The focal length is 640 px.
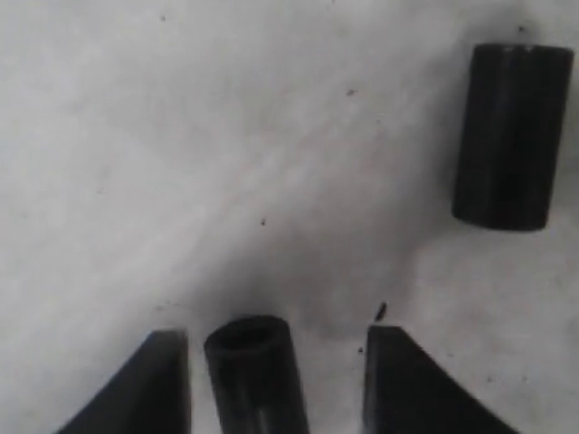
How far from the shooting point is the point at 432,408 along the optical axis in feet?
0.29

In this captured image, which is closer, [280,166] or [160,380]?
[160,380]

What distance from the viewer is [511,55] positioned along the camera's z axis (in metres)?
0.11

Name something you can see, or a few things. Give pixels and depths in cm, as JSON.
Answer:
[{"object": "sleeve", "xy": [259, 432], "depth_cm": 11.7}]

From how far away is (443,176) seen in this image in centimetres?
12.4

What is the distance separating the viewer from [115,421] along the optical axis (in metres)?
0.08

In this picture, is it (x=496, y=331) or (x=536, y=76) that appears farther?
(x=496, y=331)

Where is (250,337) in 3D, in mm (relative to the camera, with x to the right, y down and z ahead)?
(-7, 23, 121)

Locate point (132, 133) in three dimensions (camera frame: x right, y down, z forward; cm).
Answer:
(-2.8, -1.5, 11.5)

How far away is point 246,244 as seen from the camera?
121mm

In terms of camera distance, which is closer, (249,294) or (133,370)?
(133,370)

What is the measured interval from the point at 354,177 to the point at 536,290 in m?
0.04

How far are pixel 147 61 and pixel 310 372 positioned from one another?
6.7 cm

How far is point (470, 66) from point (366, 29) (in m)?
0.02

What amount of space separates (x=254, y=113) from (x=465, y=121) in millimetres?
38

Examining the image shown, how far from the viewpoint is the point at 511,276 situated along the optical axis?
13.0 cm

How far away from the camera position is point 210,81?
0.12 metres

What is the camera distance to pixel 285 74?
117 millimetres
